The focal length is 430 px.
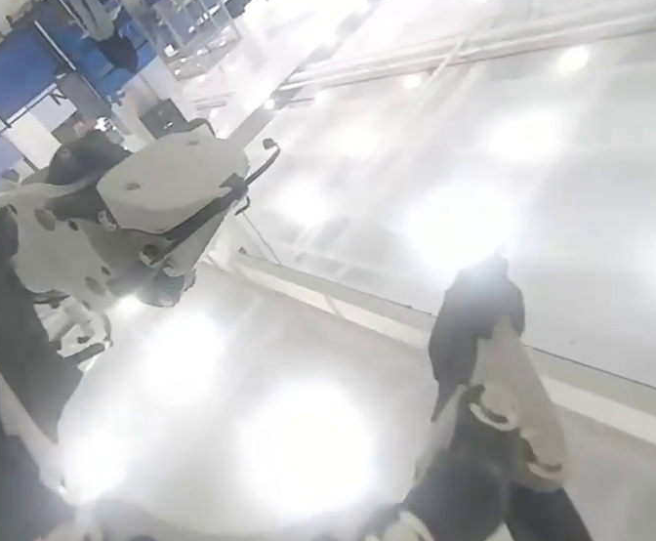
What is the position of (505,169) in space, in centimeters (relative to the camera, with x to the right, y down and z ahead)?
(129.2, -79.3, 364.2)

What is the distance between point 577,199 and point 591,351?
1.162 m

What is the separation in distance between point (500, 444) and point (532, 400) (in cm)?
1.4

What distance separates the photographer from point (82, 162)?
19.3 cm

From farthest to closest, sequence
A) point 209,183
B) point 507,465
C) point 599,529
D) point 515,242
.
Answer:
point 515,242 > point 599,529 > point 209,183 > point 507,465

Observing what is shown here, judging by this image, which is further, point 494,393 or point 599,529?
point 599,529

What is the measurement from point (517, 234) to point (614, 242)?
0.501 meters

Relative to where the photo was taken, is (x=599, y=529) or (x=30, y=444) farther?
(x=599, y=529)

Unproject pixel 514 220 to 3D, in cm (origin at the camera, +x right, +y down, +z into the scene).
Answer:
(122.4, -36.4, 330.2)

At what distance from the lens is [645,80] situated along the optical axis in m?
3.636

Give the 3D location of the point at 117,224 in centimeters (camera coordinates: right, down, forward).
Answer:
(-9.3, -2.1, 17.6)

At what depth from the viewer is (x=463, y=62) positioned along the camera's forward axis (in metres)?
4.627

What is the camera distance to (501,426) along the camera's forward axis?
3.41 inches

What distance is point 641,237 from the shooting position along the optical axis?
2894 millimetres

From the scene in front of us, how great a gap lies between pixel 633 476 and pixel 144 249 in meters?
2.802

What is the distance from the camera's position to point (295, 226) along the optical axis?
467.2 cm

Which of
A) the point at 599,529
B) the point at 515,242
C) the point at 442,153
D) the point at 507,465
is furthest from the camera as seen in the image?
the point at 442,153

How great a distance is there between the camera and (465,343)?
104 mm

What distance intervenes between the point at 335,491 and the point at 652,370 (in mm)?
1677

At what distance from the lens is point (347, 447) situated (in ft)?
9.300

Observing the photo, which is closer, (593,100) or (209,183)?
(209,183)

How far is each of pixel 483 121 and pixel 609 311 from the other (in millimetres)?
2079

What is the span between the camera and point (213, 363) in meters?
4.265
